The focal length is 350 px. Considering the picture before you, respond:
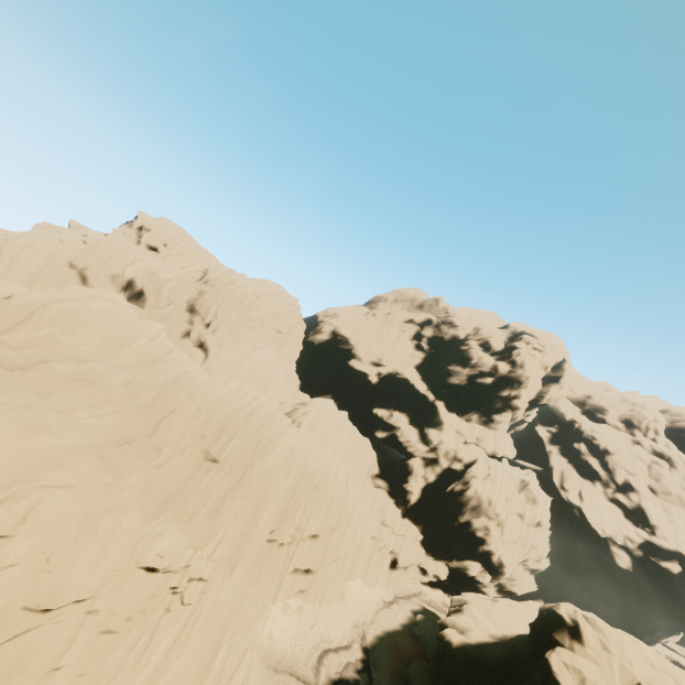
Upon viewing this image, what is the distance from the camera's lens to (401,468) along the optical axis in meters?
46.0

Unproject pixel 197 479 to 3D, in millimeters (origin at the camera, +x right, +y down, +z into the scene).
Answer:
(-9197, 8702, 22361)

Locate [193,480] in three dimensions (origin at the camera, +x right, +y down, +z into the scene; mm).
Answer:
(-9423, 8723, 22235)

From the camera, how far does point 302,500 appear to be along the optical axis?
29.6m

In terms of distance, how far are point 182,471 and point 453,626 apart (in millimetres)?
22435

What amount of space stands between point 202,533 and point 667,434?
289ft

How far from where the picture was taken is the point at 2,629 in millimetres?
11396

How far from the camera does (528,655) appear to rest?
2041cm

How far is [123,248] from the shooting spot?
1427 inches

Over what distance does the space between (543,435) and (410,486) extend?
34.3 m

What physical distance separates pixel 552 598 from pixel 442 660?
32.8m

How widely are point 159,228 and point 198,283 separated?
14115 mm

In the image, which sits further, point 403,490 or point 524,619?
point 403,490

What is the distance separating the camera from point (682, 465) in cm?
5500

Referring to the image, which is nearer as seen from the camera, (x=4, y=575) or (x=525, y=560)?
(x=4, y=575)

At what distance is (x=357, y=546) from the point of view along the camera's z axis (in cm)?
3472

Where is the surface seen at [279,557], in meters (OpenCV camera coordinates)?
(-4.93, 16.72, 27.42)

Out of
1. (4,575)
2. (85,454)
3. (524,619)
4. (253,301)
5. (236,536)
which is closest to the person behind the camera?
(4,575)

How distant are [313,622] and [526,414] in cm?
4642

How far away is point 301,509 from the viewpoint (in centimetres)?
2894

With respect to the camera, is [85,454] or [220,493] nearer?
[85,454]

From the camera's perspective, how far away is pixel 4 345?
51.4 ft

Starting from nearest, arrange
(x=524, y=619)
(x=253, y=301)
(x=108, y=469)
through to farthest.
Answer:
(x=108, y=469)
(x=524, y=619)
(x=253, y=301)
